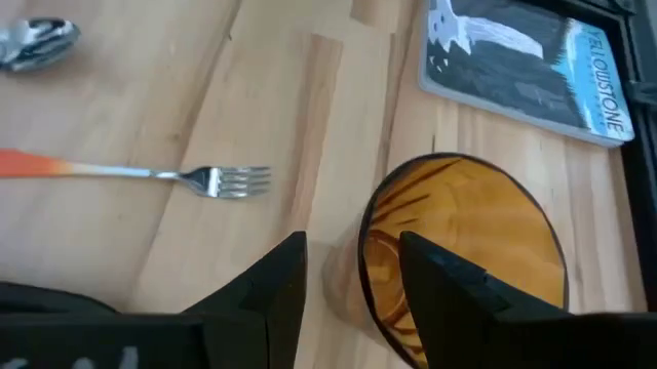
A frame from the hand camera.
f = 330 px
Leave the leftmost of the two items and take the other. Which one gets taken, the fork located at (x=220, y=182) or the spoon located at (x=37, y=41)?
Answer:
the fork
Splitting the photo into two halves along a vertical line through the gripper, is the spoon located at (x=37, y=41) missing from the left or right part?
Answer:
right
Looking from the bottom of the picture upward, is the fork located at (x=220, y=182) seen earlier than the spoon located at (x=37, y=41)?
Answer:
yes
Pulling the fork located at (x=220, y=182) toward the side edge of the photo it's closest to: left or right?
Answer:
left
